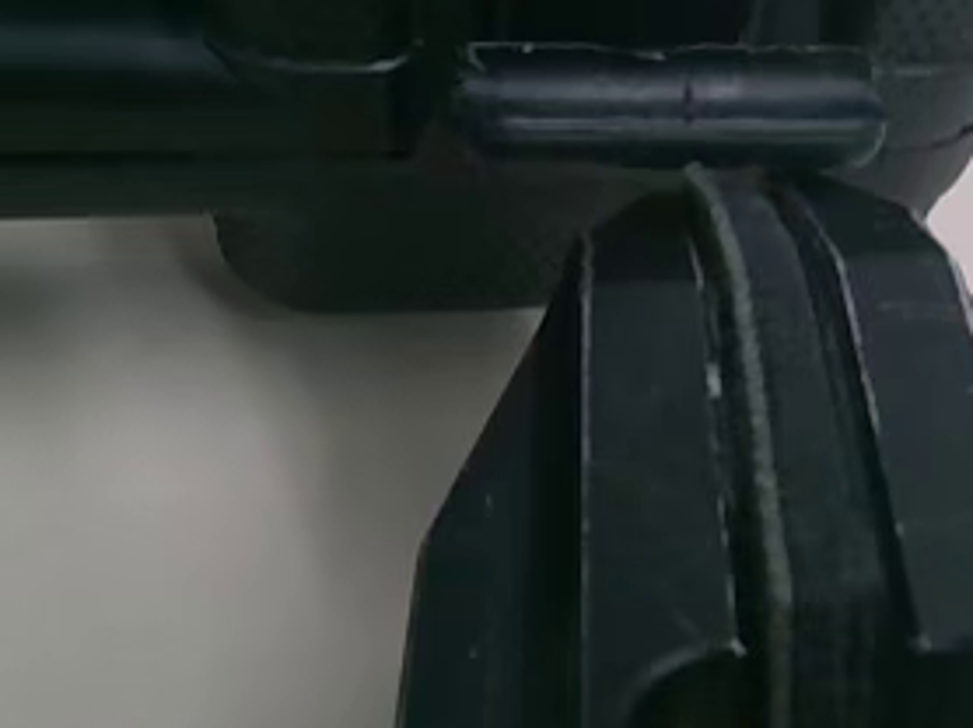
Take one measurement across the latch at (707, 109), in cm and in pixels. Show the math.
Actual size ≈ 2.8 cm
Edge pixels: (449, 106), (883, 112)
Apparent size = √((883 − 449)² + (112 − 106)²) = 434 px
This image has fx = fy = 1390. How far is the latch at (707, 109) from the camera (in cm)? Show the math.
Depth = focal length × actual size ÷ apparent size = 1390 × 2.8 ÷ 434 = 9.0 cm
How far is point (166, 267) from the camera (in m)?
0.118
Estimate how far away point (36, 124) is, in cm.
8.9
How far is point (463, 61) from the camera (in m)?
0.088
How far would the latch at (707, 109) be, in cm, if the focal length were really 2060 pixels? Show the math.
Depth = focal length × actual size ÷ apparent size = 2060 × 2.8 ÷ 434 = 13.3 cm
